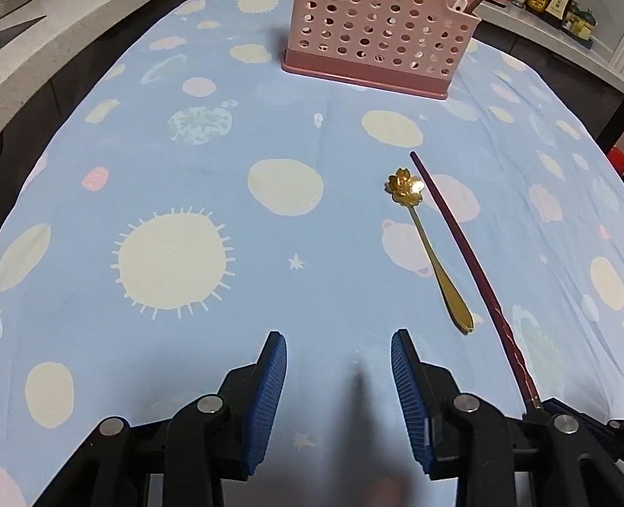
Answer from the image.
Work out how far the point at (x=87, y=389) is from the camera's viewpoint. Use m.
roughly 0.130 m
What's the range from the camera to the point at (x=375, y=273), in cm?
roughly 19.1 cm
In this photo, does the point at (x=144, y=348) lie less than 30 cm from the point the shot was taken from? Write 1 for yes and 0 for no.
1
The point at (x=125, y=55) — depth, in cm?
roughly 30.8 cm
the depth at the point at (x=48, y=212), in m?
roughly 0.177 m
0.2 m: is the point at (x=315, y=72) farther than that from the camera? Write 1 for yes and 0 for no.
1
